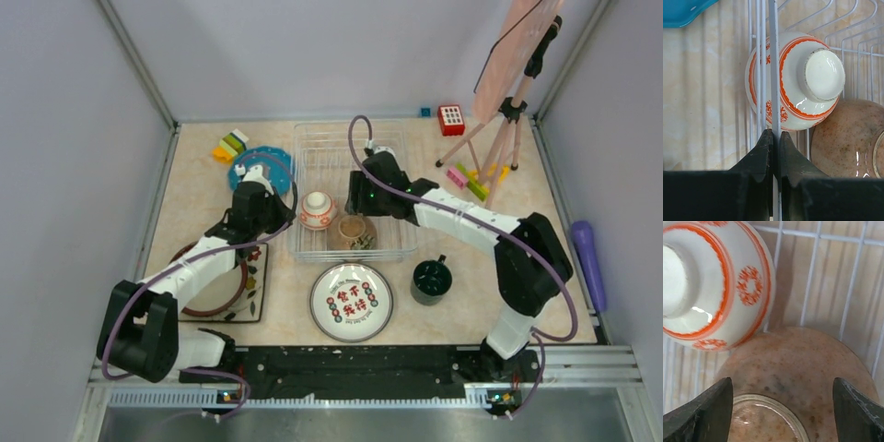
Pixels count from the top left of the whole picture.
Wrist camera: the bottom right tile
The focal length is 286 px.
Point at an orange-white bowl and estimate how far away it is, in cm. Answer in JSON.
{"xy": [708, 282], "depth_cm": 18.4}
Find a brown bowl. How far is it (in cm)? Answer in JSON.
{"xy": [801, 362], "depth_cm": 17.4}
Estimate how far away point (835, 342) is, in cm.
19.6
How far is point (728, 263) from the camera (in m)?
0.187
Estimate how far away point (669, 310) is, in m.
0.184
